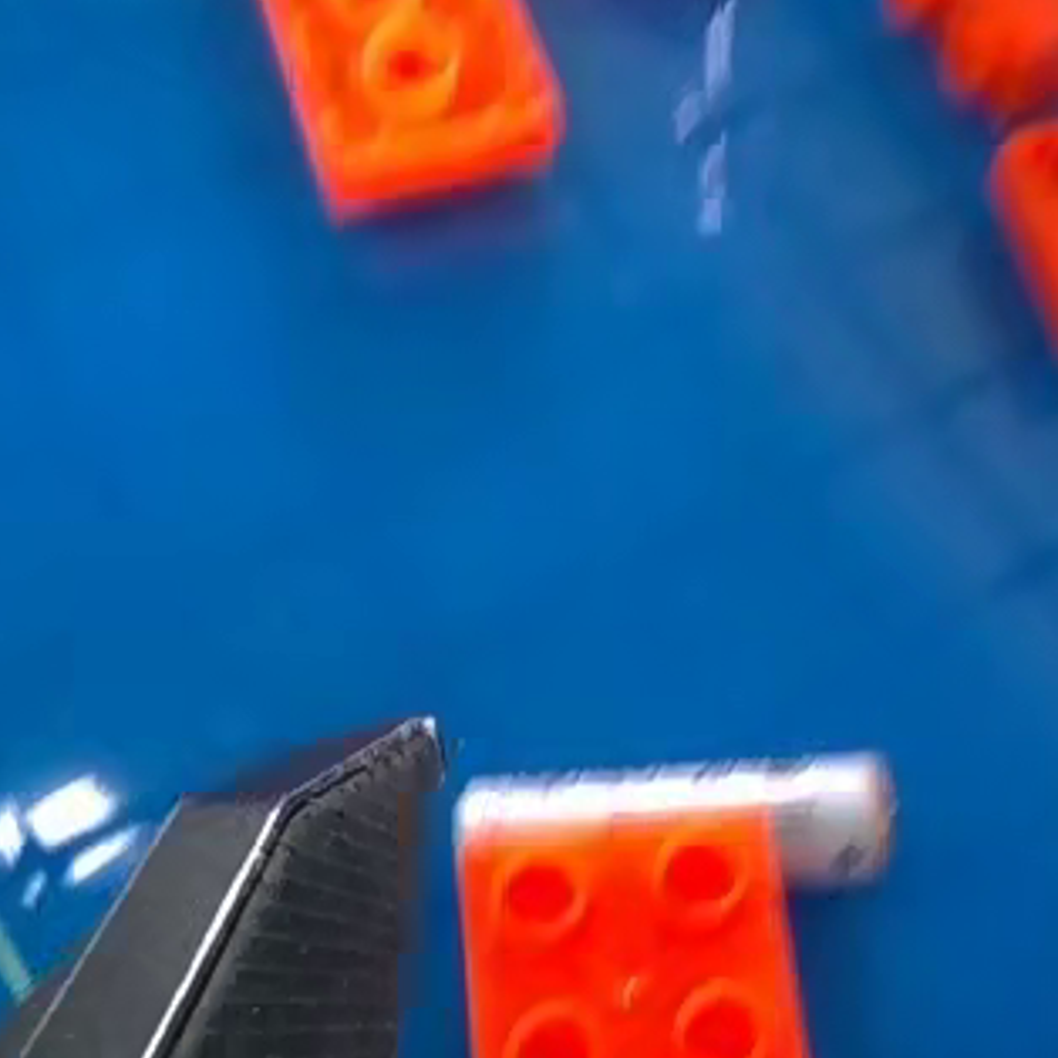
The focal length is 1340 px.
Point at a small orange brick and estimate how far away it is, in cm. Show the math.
Pixel: (638, 1005)
Edges: (471, 1005), (795, 962)
Span in the image = sqrt((795 - 471)**2 + (1005 - 962)**2) = 327 px
Real span ~ 3.1 cm
Distance from the camera = focal length * real span / span in the image = 1340 * 3.1 / 327 = 12.7 cm
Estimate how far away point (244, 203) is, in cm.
17.6
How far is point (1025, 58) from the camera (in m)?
0.18
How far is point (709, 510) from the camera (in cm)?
16.7
